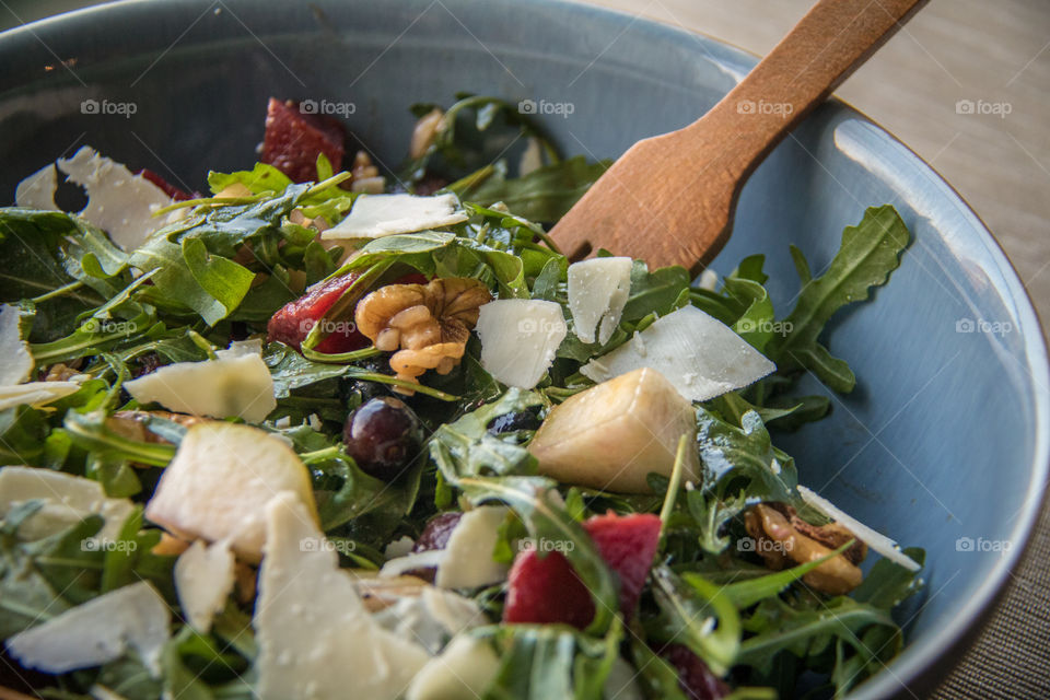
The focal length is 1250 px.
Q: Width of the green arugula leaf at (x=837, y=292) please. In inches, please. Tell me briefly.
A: 0.7 inches, roughly.
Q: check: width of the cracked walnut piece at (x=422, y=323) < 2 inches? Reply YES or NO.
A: YES.
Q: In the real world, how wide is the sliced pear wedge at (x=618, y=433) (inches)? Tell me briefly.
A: Probably around 0.8 inches.
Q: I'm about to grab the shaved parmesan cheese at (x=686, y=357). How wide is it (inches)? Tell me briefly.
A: Around 0.7 inches, I'd say.
